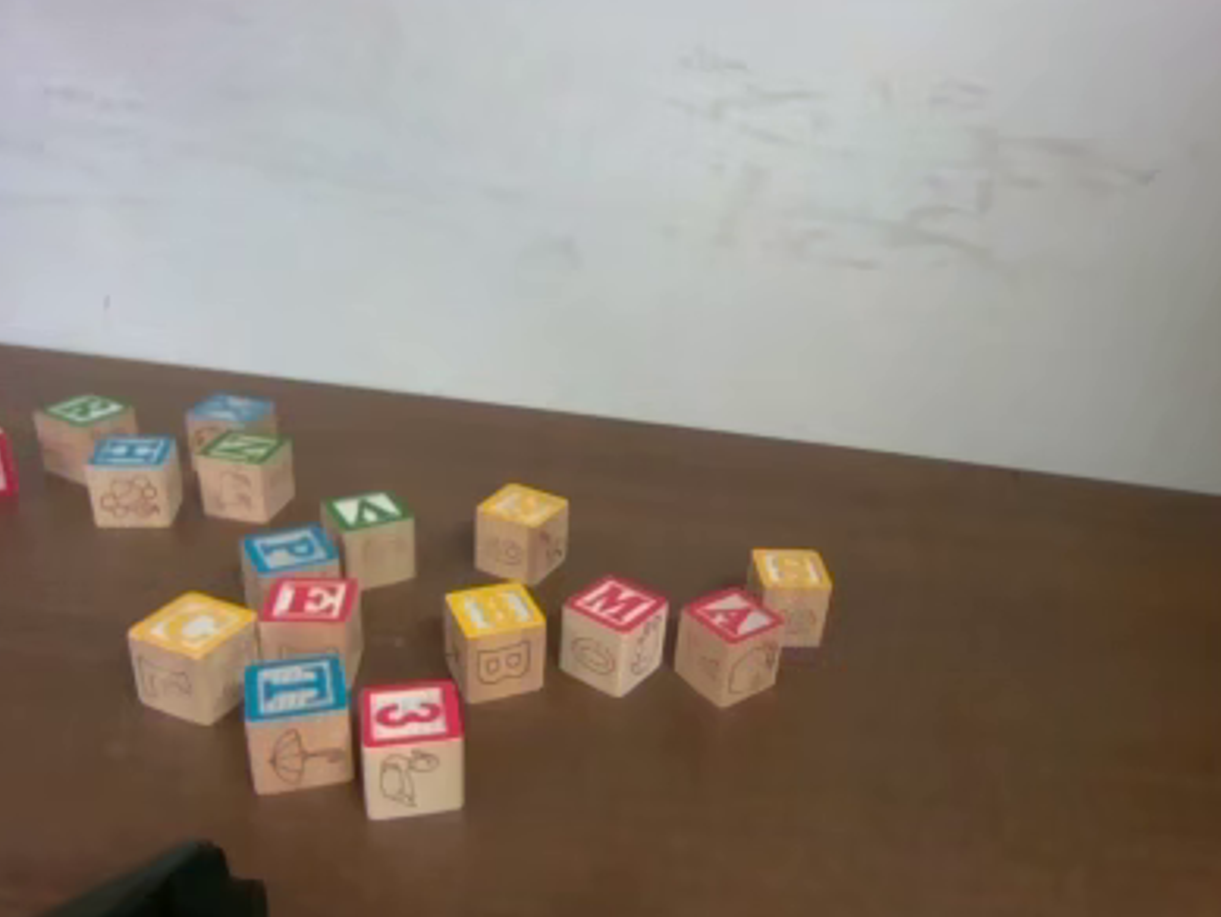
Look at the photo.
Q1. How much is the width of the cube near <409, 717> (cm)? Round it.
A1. 3cm

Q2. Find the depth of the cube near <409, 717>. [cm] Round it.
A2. 32cm

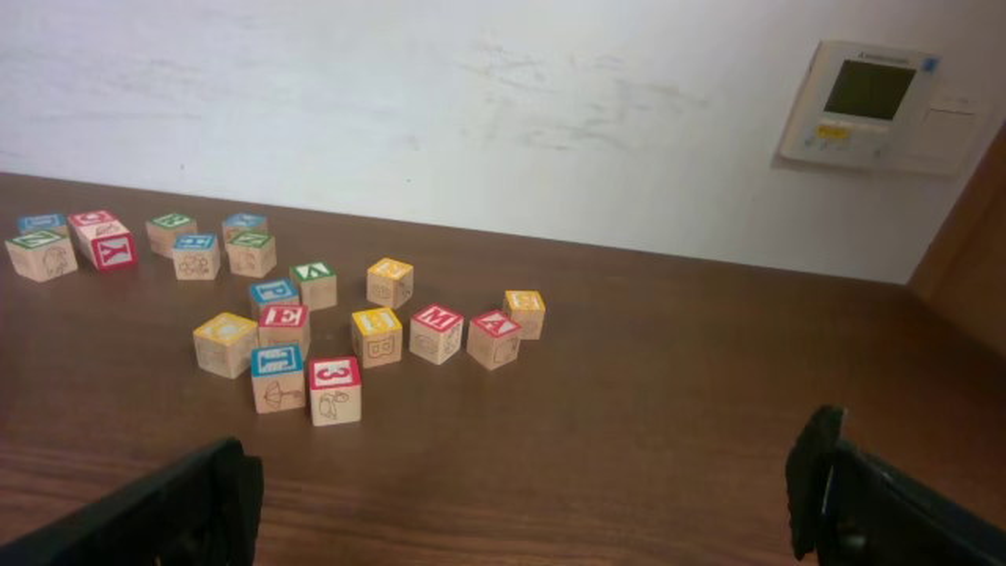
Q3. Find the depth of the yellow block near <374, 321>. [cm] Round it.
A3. 38cm

